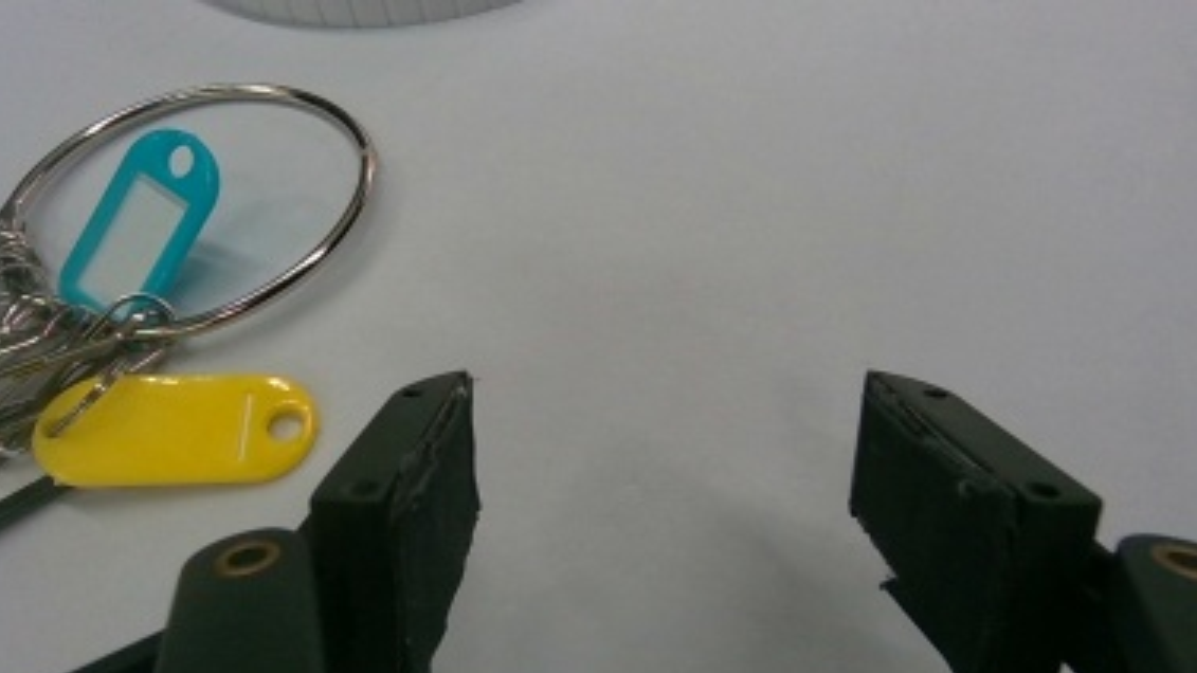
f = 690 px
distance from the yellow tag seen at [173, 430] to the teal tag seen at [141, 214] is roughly 0.051 m
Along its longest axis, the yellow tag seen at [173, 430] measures 0.050 m.
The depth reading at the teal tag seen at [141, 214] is 0.146 m.
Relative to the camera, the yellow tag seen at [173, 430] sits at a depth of 0.129 m.
